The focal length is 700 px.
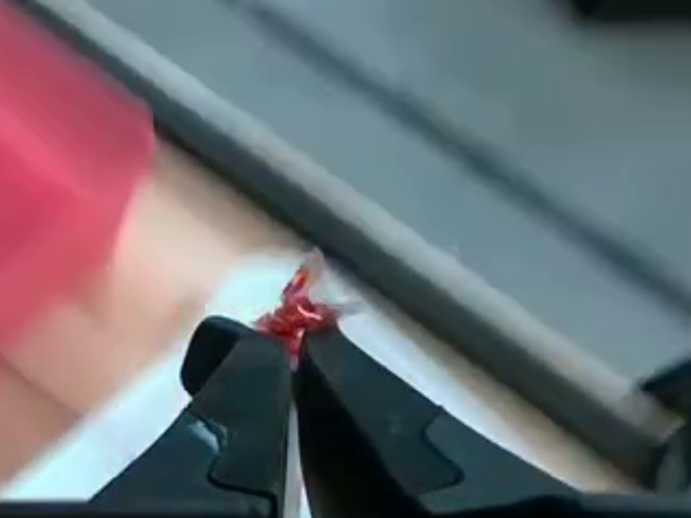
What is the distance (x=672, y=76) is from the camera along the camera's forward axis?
2.167 m

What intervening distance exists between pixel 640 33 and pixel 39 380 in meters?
2.339

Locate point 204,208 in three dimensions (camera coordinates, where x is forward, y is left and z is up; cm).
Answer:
(32.8, 6.8, 2.4)

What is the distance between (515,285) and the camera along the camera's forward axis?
1.544 m

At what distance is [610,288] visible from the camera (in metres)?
1.632

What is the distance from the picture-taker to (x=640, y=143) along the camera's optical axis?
6.390 ft

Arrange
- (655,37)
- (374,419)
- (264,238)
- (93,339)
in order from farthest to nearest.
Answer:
(655,37)
(264,238)
(93,339)
(374,419)

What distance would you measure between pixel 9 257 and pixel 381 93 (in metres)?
1.519

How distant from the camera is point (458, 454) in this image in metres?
0.070

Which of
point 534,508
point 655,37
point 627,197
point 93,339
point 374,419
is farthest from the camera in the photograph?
point 655,37

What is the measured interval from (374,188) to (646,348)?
65.3cm

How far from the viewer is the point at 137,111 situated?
0.866ft

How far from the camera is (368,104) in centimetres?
169.2

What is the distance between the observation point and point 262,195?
334 millimetres

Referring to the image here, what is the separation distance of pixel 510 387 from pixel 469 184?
136.9 cm

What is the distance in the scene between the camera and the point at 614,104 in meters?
2.005

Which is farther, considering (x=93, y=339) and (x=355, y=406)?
(x=93, y=339)

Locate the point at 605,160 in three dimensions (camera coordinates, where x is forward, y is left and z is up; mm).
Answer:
(1864, -638, 248)

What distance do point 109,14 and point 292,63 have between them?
17.80 inches

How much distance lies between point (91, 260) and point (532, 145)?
164.4 centimetres

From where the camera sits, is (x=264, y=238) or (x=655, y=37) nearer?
(x=264, y=238)

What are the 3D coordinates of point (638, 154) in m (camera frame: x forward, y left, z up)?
(1.922, -0.737, 0.271)
